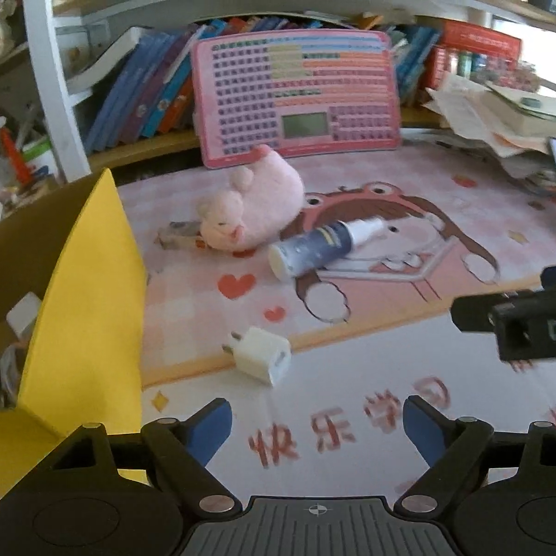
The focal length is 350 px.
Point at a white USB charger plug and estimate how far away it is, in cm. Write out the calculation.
Pixel: (259, 355)
Edges: (248, 375), (269, 332)
Apparent size = sqrt((269 - 248)^2 + (375 - 332)^2) = 48 px
Physical size ≈ 3.3 cm
Distance = focal length * physical size / apparent size = 350 * 3.3 / 48 = 24.1 cm
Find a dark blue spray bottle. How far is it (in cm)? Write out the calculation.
Pixel: (318, 250)
Edges: (322, 227), (335, 261)
Apparent size = sqrt((335 - 322)^2 + (261 - 227)^2) = 36 px
Physical size ≈ 3.2 cm
Distance = focal length * physical size / apparent size = 350 * 3.2 / 36 = 31.1 cm
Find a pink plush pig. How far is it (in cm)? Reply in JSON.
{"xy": [251, 204], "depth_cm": 29.2}
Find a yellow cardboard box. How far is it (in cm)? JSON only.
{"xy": [83, 315], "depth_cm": 15.8}
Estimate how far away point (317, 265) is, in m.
0.30
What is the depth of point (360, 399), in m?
0.23
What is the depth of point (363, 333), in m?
0.26
